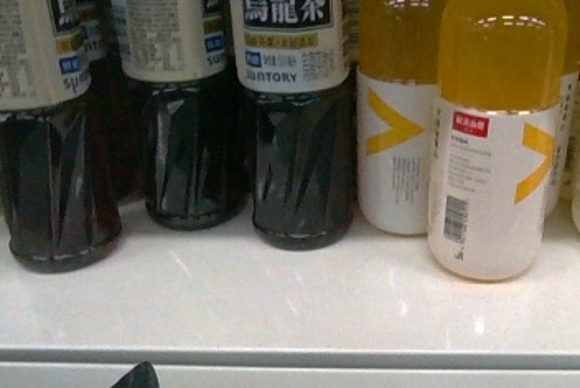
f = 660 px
Question: Is the gripper lined up with the yellow bottle at [505, 30] to within 4 centimeters?
Answer: Nope.

Question: Distance the end effector must still advance to come level with the yellow bottle at [505, 30]?
Answer: About 24.4 centimeters.

